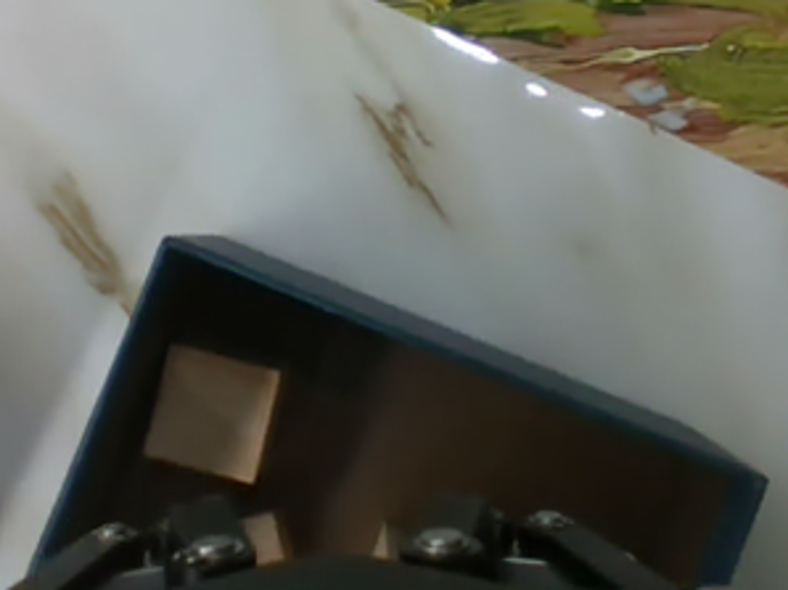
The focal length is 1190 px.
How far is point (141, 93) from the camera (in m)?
0.349
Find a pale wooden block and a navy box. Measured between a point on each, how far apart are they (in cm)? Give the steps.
Pale wooden block: at (210, 429), depth ≈ 31.3 cm
Navy box: at (413, 416), depth ≈ 33.9 cm
Difference across the image ≈ 5.5 cm
Depth difference = 33.9 - 31.3 = 2.6 cm
Straight-line distance = √(difference across the image² + depth difference²) = √(5.5² + 2.6²) = 6.1 cm
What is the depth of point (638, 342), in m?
0.338
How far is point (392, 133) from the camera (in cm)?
34.5
